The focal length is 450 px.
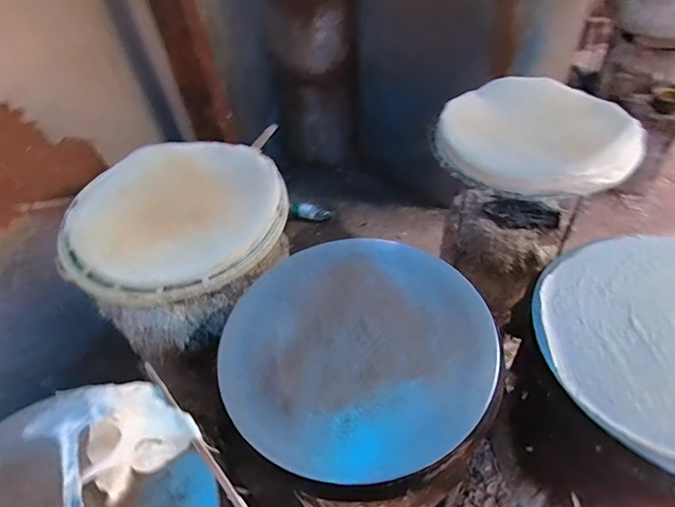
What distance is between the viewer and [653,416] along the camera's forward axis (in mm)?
524

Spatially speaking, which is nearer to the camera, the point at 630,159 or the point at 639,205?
the point at 630,159

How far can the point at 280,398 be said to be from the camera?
0.56 metres

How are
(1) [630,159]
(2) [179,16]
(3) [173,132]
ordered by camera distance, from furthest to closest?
(3) [173,132], (2) [179,16], (1) [630,159]

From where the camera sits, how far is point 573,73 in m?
2.08

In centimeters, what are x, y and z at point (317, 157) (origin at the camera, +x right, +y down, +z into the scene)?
(-10.1, -49.3, 227.9)

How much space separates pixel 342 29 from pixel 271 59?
352 millimetres

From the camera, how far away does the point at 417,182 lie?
2.00 meters

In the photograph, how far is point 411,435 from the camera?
0.52 meters

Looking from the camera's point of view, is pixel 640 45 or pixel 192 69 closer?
pixel 192 69

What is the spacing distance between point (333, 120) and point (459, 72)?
2.145 ft

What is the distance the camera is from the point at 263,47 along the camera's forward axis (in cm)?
202.6

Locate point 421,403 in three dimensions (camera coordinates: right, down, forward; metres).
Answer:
(0.101, 0.182, 0.540)

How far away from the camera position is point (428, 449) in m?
0.51

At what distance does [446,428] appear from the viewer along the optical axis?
0.52 m

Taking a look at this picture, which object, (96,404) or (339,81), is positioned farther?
(339,81)

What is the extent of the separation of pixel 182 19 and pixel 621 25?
5.800ft

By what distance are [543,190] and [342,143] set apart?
58.08 inches

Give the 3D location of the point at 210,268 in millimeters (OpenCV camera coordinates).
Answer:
(-216, 25, 754)

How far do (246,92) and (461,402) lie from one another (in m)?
2.00

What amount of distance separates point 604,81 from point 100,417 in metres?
2.37

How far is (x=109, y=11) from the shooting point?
4.202 feet

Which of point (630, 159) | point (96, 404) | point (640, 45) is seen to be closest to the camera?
point (96, 404)
